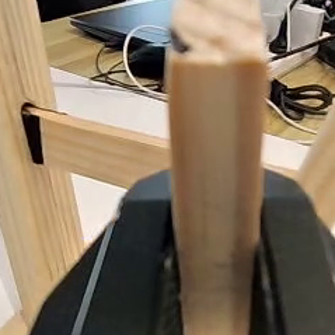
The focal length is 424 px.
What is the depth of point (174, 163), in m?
0.064
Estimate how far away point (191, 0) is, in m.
0.068
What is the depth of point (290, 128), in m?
0.494
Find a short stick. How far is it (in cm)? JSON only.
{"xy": [216, 139], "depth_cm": 6.1}
